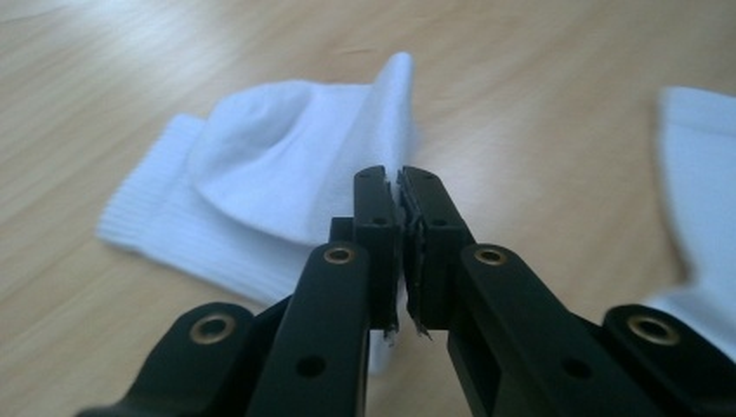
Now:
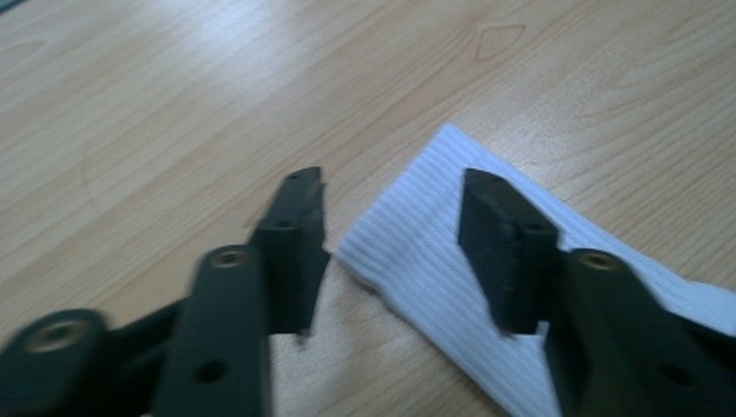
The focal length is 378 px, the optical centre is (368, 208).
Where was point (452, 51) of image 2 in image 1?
[312, 73]
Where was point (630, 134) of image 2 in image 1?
[452, 135]
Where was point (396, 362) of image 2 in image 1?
hidden
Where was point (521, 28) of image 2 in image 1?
[370, 52]
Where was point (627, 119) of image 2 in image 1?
[450, 123]
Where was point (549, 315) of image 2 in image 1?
on the gripper
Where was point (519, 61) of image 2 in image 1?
[367, 80]
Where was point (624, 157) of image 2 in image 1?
[445, 154]
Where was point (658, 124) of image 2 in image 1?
[473, 126]
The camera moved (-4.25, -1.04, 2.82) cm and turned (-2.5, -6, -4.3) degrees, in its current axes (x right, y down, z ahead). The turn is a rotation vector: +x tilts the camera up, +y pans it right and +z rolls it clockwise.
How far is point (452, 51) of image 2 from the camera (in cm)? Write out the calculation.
In image 1: (312, 73)
Lens distortion: small
With the camera's turn undone = (312, 73) rotated by (2.5, 6, 4.3) degrees = (362, 53)
Disparity in x = 362 - 452 = -90 px
Pixels from centre = 362 - 368 = -6 px
Depth = (focal length × move right - pixels from centre × move ahead) / disparity = (378 × (-4.25) - (-6) × 2.82) / (-90) = (-1606.5 - (-16.92)) / (-90) = -1589.58 / (-90) = 17.7 cm
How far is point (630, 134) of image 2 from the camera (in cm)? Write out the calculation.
In image 1: (452, 135)
Lens distortion: small
With the camera's turn undone = (452, 135) rotated by (2.5, 6, 4.3) degrees = (502, 124)
Disparity in x = 502 - 630 = -128 px
Pixels from centre = 502 - 368 = 134 px
Depth = (focal length × move right - pixels from centre × move ahead) / disparity = (378 × (-4.25) - 134 × 2.82) / (-128) = (-1606.5 - 377.88) / (-128) = -1984.38 / (-128) = 15.5 cm
